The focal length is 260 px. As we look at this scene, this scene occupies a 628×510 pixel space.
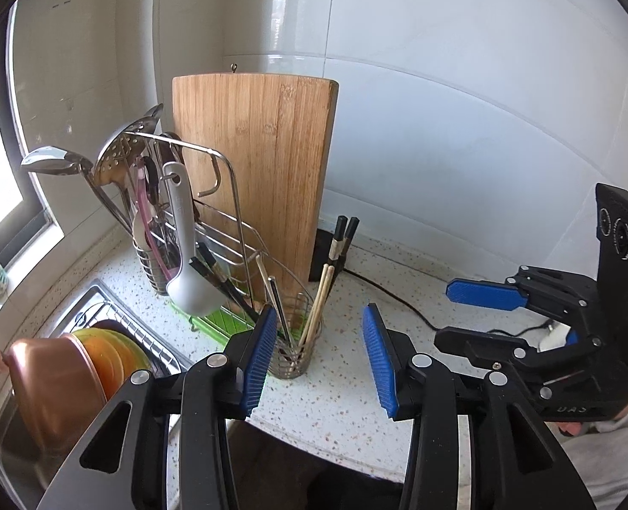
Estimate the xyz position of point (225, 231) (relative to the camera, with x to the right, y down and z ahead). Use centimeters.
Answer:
(-13.2, -3.5, 37.7)

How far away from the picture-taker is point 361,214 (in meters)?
0.611

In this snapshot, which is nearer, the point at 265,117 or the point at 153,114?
the point at 265,117

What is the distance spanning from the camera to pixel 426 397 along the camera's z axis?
0.199ft

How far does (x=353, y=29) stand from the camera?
0.339 m

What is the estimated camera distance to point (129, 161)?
23.1 centimetres

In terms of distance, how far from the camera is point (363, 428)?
1.187ft

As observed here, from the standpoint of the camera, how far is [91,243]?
0.511m

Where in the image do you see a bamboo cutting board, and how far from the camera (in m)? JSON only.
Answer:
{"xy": [253, 166], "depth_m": 0.284}

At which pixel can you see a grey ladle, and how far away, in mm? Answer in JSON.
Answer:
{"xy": [185, 272], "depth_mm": 244}

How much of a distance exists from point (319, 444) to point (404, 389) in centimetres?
37.8

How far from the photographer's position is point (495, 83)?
0.968ft

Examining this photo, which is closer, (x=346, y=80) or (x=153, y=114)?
(x=153, y=114)

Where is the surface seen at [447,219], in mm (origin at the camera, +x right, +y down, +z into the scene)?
(291, -76, 516)

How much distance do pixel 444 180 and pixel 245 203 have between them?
0.385m

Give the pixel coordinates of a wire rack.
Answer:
[219, 213]

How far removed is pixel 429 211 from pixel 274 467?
939mm

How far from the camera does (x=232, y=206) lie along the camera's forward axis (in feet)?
1.111

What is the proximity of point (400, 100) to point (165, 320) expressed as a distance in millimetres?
627

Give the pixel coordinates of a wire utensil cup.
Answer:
(294, 357)

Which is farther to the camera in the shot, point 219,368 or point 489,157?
point 489,157
